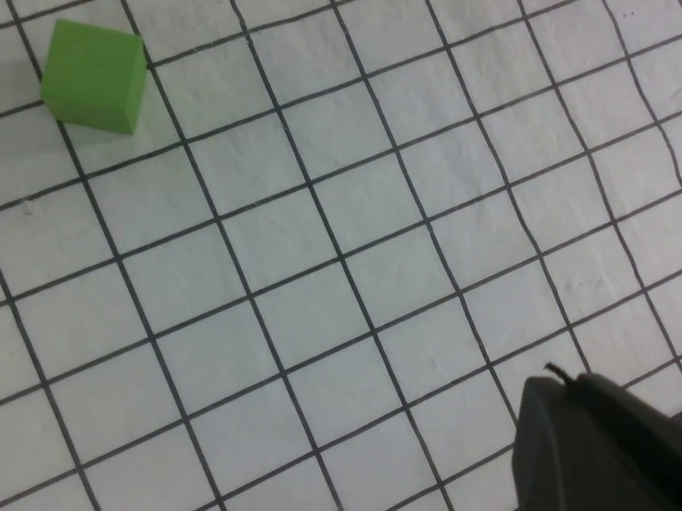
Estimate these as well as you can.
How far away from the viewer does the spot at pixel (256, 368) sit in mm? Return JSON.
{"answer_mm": 298}

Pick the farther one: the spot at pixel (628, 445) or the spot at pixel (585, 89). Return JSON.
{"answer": "spot at pixel (585, 89)"}

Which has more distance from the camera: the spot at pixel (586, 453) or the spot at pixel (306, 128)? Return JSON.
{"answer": "spot at pixel (306, 128)"}

